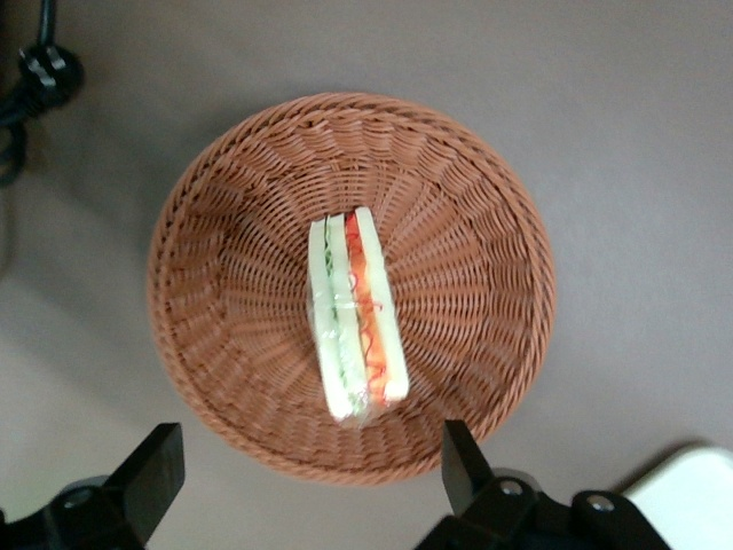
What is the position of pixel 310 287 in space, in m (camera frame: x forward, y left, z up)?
(0.310, 0.041, -0.004)

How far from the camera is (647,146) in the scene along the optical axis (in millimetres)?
331

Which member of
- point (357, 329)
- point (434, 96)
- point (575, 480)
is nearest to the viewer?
point (357, 329)

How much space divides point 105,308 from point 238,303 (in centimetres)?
12.5

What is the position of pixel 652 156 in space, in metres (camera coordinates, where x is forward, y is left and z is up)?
(0.333, -0.213, 0.094)

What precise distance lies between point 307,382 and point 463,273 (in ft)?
0.52

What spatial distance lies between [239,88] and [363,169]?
11.1cm

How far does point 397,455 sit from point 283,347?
0.13 metres

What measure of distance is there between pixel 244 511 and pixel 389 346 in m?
0.28

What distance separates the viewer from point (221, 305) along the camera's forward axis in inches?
14.40

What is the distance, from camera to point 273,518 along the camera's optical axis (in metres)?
0.43

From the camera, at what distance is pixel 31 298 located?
38.7 cm

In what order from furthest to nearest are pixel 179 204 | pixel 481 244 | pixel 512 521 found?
pixel 481 244, pixel 179 204, pixel 512 521

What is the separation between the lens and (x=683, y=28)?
31.1 cm

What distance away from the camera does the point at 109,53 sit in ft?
1.09

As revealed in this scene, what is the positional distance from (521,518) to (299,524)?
1.314ft

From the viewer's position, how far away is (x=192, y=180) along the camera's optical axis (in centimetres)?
30.3

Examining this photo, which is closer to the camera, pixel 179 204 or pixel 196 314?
pixel 179 204

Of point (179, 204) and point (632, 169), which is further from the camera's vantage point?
point (632, 169)

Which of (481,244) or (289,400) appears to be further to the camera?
(289,400)

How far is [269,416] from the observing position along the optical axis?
37.1 cm

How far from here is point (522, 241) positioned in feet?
1.03

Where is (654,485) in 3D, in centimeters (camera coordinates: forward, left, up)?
(39.6, -25.5, -18.3)
